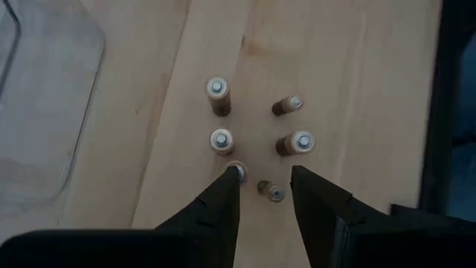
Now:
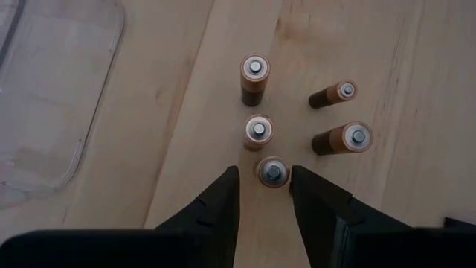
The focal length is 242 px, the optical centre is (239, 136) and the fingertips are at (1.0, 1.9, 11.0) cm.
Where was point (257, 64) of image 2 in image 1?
[218, 84]
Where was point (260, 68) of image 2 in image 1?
[221, 88]
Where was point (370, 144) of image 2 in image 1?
[314, 146]
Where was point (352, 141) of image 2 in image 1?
[299, 145]
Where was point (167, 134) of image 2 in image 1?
[148, 145]
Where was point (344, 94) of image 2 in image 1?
[293, 106]
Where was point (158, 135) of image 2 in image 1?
[140, 145]
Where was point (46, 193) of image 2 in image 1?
[40, 203]
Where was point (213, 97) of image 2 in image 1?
[187, 109]
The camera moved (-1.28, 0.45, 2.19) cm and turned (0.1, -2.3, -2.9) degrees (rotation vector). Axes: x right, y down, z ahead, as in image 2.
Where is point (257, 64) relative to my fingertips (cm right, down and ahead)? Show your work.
Same point in image 1: (218, 84)
Lens distortion: small
Corrected for the turn = (218, 84) rotated by (-0.1, 2.3, 2.9) degrees = (230, 84)
Parallax in x = 230 - 257 = -27 px
Pixels from centre = 230 - 239 = -9 px
Depth = (focal length × move right - pixels from centre × move ahead) / parallax = (242 × (-1.28) - (-9) × 2.19) / (-27) = (-309.76 - (-19.71)) / (-27) = -290.05 / (-27) = 10.7 cm
Right of the camera = (x - centre x) × depth / focal length = (257 - 239) × 10.7 / 242 = 0.8 cm
Down from the camera = (y - centre y) × depth / focal length = (64 - 136) × 10.7 / 242 = -3.2 cm
From the fingertips = (right, down, depth) - fingertips = (0.8, -3.2, 10.7) - (1.0, 1.9, 11.0) = (-0.2, -5.1, -0.3) cm
Between the fingers? no
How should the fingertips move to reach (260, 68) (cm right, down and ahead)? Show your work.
Same point in image 1: (221, 88)
Lens distortion: small
Corrected for the turn = (221, 88) rotated by (-0.1, 2.3, 2.9) degrees = (233, 88)
Parallax in x = 233 - 260 = -27 px
Pixels from centre = 233 - 239 = -6 px
Depth = (focal length × move right - pixels from centre × move ahead) / parallax = (242 × (-1.28) - (-6) × 2.19) / (-27) = (-309.76 - (-13.14)) / (-27) = -296.62 / (-27) = 11.0 cm
Right of the camera = (x - centre x) × depth / focal length = (260 - 239) × 11.0 / 242 = 1.0 cm
Down from the camera = (y - centre y) × depth / focal length = (68 - 136) × 11.0 / 242 = -3.1 cm
From the fingertips = (right, down, depth) - fingertips = (1.0, -3.1, 11.0) - (1.0, 1.9, 11.0) = (0.0, -5.0, 0.0) cm
Between the fingers? no
